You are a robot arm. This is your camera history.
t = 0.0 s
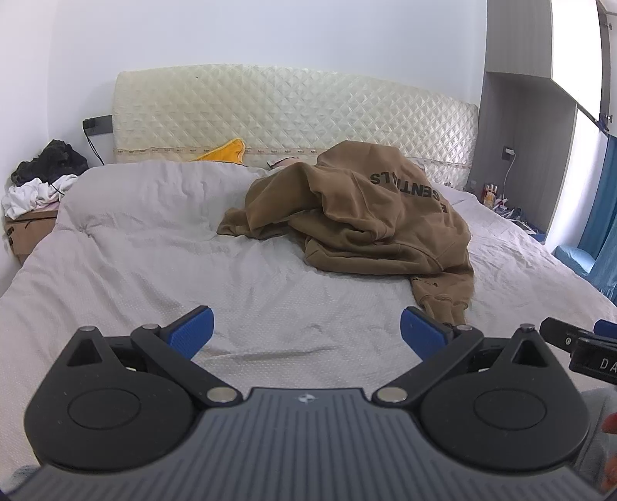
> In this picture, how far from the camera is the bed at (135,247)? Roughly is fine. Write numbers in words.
Six hundred thirty-five millimetres
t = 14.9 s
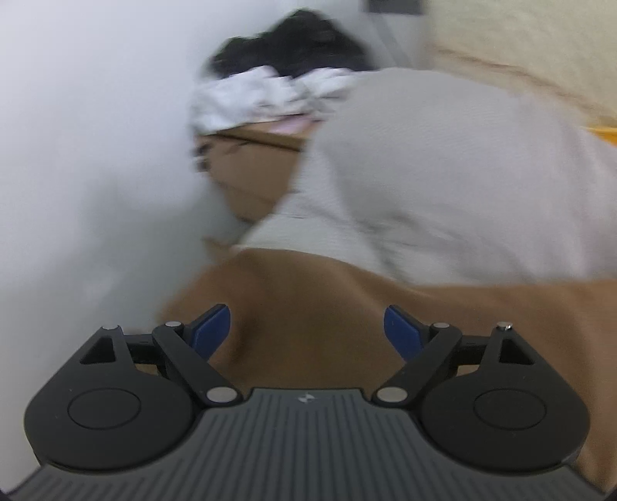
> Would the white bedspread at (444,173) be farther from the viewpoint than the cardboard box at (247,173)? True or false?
False
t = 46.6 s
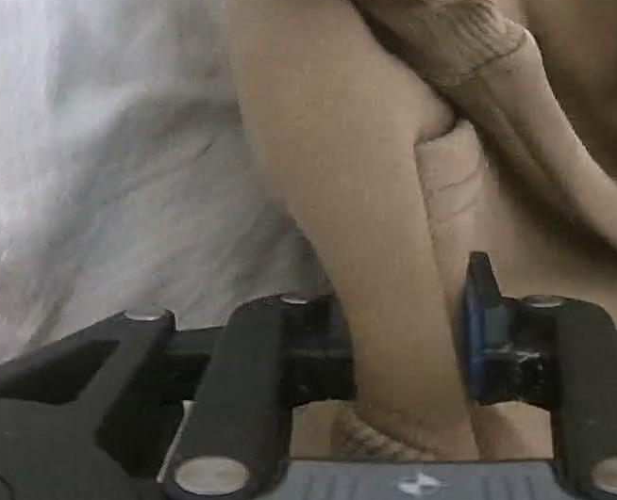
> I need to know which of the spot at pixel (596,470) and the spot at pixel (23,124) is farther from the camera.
The spot at pixel (23,124)
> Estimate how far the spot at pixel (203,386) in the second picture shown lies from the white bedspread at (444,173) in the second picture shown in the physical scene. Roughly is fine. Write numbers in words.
Three hundred twenty-four millimetres
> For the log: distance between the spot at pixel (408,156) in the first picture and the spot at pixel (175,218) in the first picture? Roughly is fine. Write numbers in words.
One thousand one hundred millimetres
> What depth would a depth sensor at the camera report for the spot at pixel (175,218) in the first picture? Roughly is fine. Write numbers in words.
Seven hundred seventy-nine millimetres
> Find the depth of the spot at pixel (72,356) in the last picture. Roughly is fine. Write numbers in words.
Ninety-five millimetres
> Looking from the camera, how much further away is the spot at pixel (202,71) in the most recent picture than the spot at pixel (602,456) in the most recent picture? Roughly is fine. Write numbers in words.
Two hundred fifty-three millimetres
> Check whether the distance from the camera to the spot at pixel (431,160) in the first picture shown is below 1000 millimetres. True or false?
False
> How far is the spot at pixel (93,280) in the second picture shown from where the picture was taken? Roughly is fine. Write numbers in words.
Five hundred ninety-six millimetres
